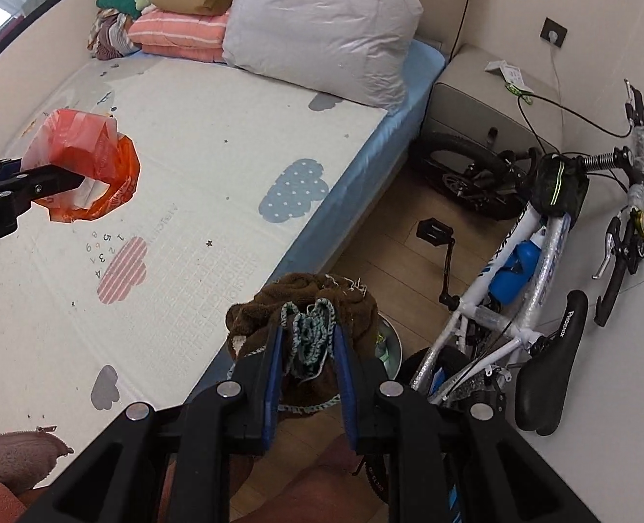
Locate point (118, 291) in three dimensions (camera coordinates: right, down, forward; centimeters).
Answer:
(-41.2, 6.3, 50.5)

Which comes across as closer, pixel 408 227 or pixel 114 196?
pixel 114 196

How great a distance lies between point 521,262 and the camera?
20.94 inches

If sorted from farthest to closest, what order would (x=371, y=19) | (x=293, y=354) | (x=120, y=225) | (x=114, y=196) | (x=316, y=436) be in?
(x=316, y=436)
(x=120, y=225)
(x=371, y=19)
(x=114, y=196)
(x=293, y=354)

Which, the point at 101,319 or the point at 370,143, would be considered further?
the point at 370,143

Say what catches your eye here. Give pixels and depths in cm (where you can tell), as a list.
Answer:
- round bin [389, 339]
- brown knitted rag [307, 300]: 12.8 cm
- bicycle [550, 257]: 46.2 cm

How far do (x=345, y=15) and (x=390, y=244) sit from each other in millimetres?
760

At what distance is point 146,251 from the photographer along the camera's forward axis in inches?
21.02

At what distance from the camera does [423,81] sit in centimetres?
72.2

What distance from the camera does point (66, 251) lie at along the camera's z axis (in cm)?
54.8

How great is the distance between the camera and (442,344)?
673 millimetres

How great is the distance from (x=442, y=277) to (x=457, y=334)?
1.121ft

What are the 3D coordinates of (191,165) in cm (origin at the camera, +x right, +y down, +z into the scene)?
(-29.4, -21.7, 60.7)

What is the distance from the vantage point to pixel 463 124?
2.594 feet

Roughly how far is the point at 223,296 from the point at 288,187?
0.241 metres

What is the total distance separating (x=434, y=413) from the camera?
0.070 m

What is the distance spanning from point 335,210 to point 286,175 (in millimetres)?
119

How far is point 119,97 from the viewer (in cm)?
76.2
